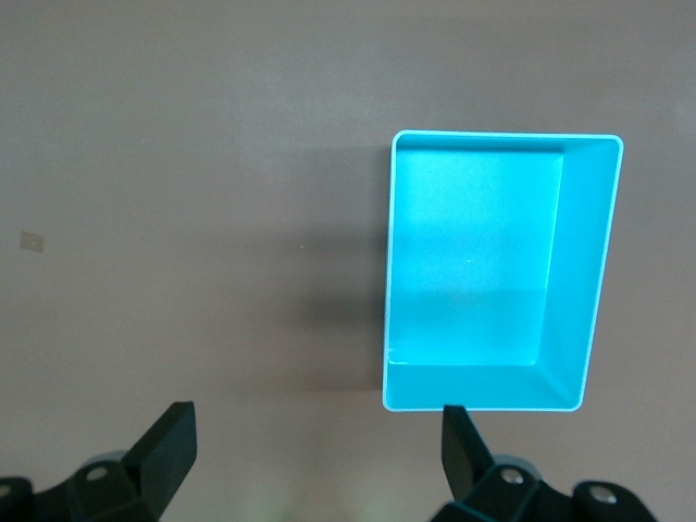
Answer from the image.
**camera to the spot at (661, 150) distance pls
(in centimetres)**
53.1 centimetres or so.

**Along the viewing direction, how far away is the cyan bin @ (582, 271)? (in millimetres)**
The cyan bin @ (582, 271) sits about 492 millimetres away.

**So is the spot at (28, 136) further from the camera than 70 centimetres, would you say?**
no

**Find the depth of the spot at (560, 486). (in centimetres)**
63.8 centimetres or so.

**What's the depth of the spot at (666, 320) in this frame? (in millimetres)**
Somewhere near 582 millimetres.

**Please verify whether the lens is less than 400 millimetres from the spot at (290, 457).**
no

